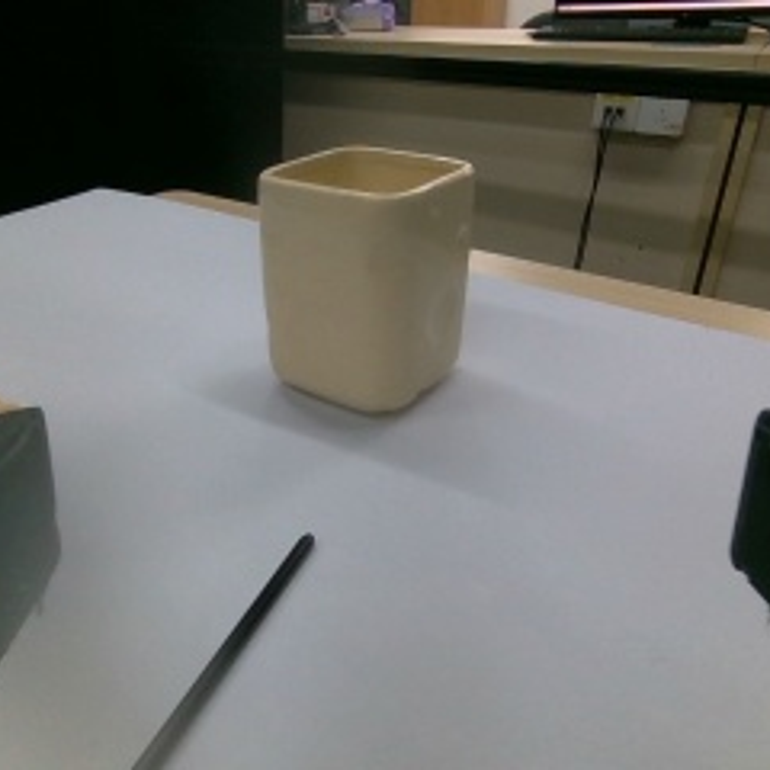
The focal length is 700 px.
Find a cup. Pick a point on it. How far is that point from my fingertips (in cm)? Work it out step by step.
Where the fingertips would meet: at (384, 423), depth ≈ 11.2 cm
Cup: at (367, 206), depth ≈ 28.4 cm
Ahead = object depth - fingertip depth = 28.4 - 11.2 = 17.2 cm
Right of the fingertips ≈ 0.7 cm
Down from the fingertips ≈ -7.8 cm
Straight-line distance = sqrt(ahead^2 + right^2 + down^2) = sqrt(17.2^2 + 0.7^2 + (-7.8)^2) = 18.9 cm
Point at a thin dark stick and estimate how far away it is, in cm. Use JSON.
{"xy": [242, 633], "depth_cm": 22.7}
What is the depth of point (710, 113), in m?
1.292
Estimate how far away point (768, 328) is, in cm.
47.4
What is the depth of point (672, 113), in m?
1.316
